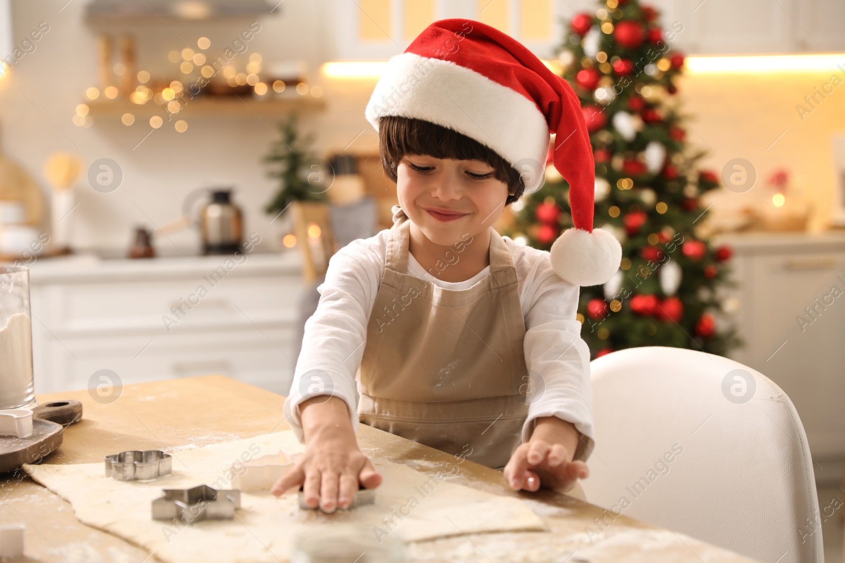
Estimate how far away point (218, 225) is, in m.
2.959
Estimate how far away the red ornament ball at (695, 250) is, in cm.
246.3
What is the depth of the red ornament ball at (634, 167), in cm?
243.2
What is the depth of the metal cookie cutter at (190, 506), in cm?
64.6
